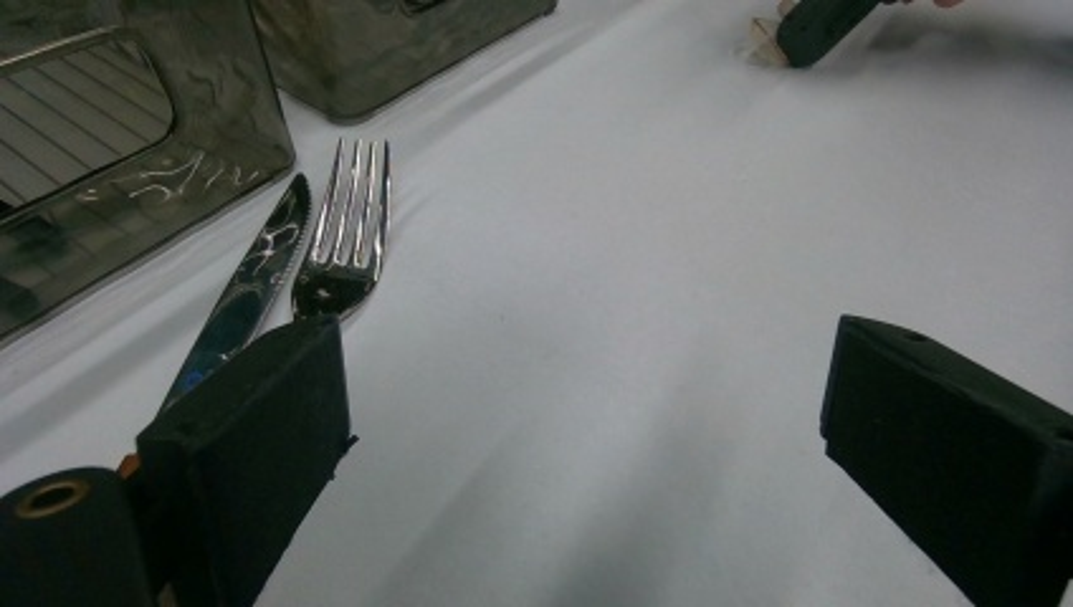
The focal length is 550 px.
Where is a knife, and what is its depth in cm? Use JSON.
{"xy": [259, 276], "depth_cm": 16.2}
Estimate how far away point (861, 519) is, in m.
0.135
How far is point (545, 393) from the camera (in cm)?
14.9
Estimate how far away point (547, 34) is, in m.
0.272
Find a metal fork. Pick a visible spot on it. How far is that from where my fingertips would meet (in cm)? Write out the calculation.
Where the fingertips would meet: at (583, 340), depth ≈ 11.4 cm
Metal fork: at (340, 269), depth ≈ 16.8 cm
Forward = object depth − fingertip depth = 16.8 − 11.4 = 5.4 cm
Right of the fingertips ≈ -7.0 cm
Down from the fingertips ≈ -1.8 cm
Straight-line distance = √(forward² + right² + down²) = √(5.4² + (-7.0)² + (-1.8)²) = 9.0 cm
